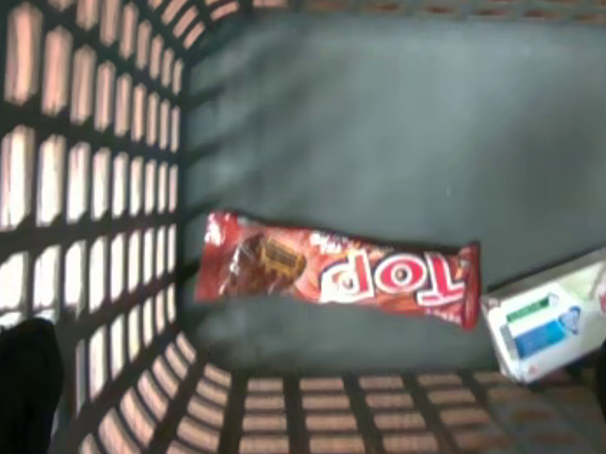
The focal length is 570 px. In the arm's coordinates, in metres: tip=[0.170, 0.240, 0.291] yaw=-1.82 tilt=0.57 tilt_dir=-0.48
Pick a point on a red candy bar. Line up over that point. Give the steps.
Red candy bar: pixel (318, 266)
Spot straight below the gripper: (262, 247)
Error right in the image ≈ 0.035 m
Error up in the image ≈ -0.012 m
Image right, in the arm's axes = (cos(yaw), sin(yaw)) = (cos(-1.82), sin(-1.82)) = (-0.247, -0.969)
Image up, in the arm's axes = (-sin(yaw), cos(yaw)) = (0.969, -0.247)
Move = error right × image right + error up × image up = 0.035 × (-0.247, -0.969) + (-0.012) × (0.969, -0.247) = (-0.020, -0.031) m
Target = tip + move = (0.170, 0.240) + (-0.020, -0.031) = (0.150, 0.209) m
Length of the move = √((-0.020)² + (-0.031)²) = 0.037 m
Lined up before moving (within 0.02 m)? 0.037 ≥ 0.02, so no
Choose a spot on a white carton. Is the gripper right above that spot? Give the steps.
White carton: pixel (552, 315)
Spot straight below the gripper: (262, 247)
Error right in the image ≈ 0.175 m
Error up in the image ≈ -0.040 m
Image right, in the arm's axes = (cos(yaw), sin(yaw)) = (cos(-1.82), sin(-1.82)) = (-0.247, -0.969)
Image up, in the arm's axes = (-sin(yaw), cos(yaw)) = (0.969, -0.247)
Move = error right × image right + error up × image up = 0.175 × (-0.247, -0.969) + (-0.040) × (0.969, -0.247) = (-0.082, -0.160) m
Target = tip + move = (0.170, 0.240) + (-0.082, -0.160) = (0.088, 0.080) m
Length of the move = √((-0.082)² + (-0.160)²) = 0.180 m
Lined up (within 0.02 m)? 0.180 ≥ 0.02, so no
